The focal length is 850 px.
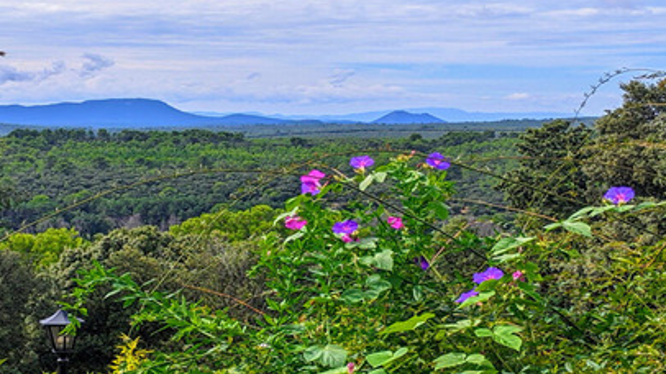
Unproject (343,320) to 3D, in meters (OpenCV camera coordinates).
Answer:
(0.02, 0.29, 1.84)

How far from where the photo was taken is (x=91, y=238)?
25.7m

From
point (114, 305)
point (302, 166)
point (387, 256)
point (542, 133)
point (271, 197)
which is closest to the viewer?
point (387, 256)

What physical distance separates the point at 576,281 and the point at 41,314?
17350 millimetres

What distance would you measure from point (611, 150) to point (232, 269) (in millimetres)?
13764

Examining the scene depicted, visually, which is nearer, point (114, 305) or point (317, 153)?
point (317, 153)

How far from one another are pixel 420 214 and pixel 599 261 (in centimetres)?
60

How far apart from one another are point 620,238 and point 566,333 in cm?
73

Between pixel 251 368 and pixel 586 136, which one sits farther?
pixel 586 136

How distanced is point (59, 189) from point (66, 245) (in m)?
3.12

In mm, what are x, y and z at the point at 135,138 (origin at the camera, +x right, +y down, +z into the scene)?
(-9031, -2207, 38161)

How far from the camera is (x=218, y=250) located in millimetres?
17928

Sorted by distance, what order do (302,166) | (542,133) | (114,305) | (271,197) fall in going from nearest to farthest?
(302,166) → (271,197) → (114,305) → (542,133)

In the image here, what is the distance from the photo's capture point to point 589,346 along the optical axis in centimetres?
201

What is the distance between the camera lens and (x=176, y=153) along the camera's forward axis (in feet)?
101

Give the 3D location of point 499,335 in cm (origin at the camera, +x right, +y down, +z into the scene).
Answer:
(29, 26, 151)

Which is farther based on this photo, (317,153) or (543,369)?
(317,153)

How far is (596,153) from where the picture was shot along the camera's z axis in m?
2.31

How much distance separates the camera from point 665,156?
16.4 m

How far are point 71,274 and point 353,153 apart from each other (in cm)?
1827

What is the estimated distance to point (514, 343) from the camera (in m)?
1.50

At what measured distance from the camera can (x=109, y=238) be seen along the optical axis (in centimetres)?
2096

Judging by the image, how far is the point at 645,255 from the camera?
6.74 feet
